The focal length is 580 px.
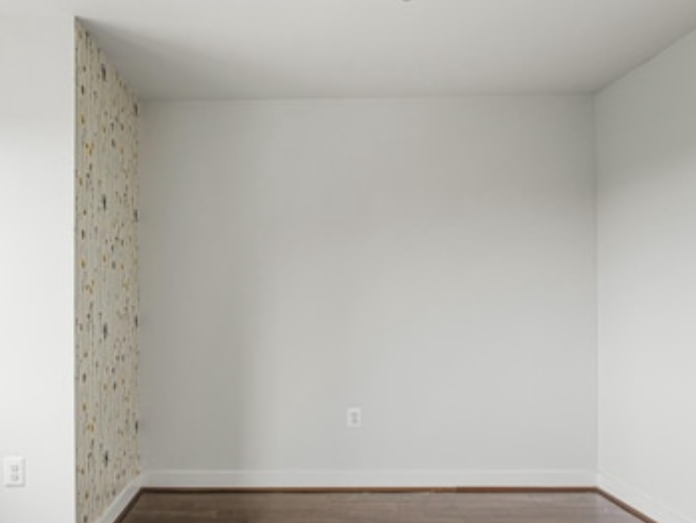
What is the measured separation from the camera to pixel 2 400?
2.30 m

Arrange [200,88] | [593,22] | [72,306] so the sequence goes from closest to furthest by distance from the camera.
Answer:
1. [72,306]
2. [593,22]
3. [200,88]

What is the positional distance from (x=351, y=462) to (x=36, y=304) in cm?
208

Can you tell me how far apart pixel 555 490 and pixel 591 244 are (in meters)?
1.53

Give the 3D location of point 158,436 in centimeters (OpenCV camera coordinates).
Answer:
(-119, 109, 341)

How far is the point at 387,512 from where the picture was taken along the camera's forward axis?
10.3ft

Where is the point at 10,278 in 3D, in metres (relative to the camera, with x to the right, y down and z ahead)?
(-1.46, 0.07, 2.35)

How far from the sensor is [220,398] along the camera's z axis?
11.4ft

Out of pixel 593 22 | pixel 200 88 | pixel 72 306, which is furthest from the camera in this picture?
pixel 200 88

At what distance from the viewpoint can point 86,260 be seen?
2555mm

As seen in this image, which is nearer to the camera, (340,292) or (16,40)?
(16,40)

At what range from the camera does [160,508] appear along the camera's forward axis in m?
3.08

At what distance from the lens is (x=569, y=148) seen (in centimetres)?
383

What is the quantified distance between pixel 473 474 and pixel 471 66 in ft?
7.77

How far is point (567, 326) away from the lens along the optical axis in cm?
374

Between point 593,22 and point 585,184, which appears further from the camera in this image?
point 585,184

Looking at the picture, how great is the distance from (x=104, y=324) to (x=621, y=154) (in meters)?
3.02

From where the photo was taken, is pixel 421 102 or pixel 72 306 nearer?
pixel 72 306

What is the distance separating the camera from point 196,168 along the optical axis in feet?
11.7

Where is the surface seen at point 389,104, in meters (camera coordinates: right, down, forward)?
(0.24, -0.95, 3.73)

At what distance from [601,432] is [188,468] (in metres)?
2.56

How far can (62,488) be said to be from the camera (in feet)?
7.57

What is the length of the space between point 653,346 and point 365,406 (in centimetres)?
159
